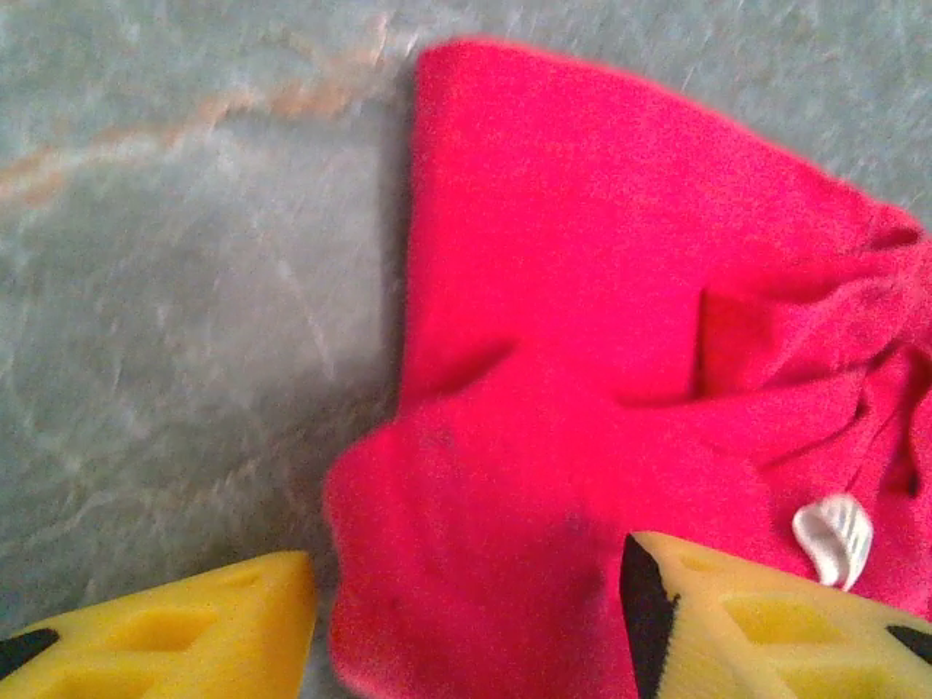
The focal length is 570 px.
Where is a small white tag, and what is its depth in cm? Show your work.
Position in the image: (830, 538)
Edges: (818, 503), (858, 574)
Apparent size = sqrt((858 - 818)**2 + (574 - 503)**2) = 81 px
Real size ~ 1.9 cm
Distance = focal length * real size / apparent size = 570 * 1.9 / 81 = 13.4 cm
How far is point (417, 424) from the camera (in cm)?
9.0
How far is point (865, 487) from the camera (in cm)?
16.5
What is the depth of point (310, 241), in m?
0.10
